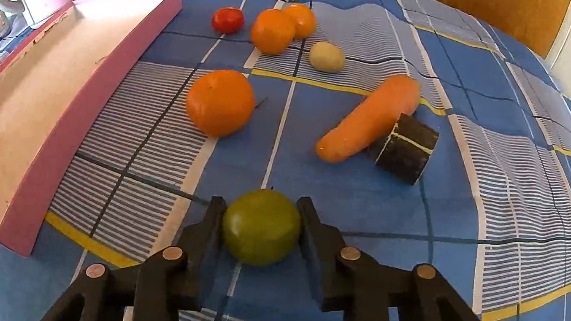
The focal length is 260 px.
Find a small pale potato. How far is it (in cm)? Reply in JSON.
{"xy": [326, 57], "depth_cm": 18.7}
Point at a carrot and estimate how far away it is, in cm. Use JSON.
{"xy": [369, 117], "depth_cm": 13.9}
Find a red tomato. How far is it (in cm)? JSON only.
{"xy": [227, 20], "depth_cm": 22.4}
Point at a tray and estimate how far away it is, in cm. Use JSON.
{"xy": [55, 77], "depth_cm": 19.7}
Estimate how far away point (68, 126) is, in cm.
13.0
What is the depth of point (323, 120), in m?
0.163
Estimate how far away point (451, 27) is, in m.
0.270
